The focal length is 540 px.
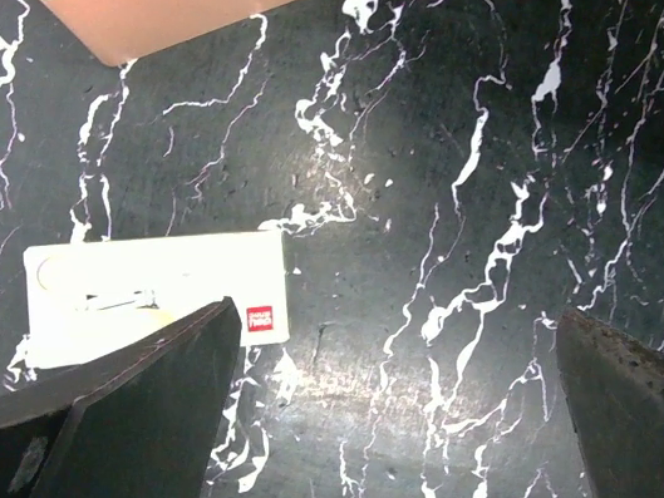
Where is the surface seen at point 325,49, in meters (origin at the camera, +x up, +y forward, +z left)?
(0.109, 0.298, 0.003)

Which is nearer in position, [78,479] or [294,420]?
[78,479]

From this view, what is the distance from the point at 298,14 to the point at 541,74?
5.83 inches

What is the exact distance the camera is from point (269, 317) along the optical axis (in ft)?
0.879

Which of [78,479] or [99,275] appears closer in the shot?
[78,479]

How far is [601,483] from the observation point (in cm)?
10.8

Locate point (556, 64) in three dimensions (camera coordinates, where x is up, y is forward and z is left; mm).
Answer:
(113, 316, -138)

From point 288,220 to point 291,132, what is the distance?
48 millimetres

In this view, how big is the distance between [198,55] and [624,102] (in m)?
0.257

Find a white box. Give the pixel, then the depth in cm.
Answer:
[157, 294], 25.9 cm

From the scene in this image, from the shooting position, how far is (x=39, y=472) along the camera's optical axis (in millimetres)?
73

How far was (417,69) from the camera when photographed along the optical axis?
1.002ft

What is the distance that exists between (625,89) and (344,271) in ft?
0.700

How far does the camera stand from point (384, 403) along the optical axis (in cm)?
31.3

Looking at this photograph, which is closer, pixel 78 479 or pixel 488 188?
pixel 78 479

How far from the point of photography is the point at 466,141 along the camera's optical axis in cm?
31.1

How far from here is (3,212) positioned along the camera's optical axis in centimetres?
28.4

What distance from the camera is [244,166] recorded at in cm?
29.6
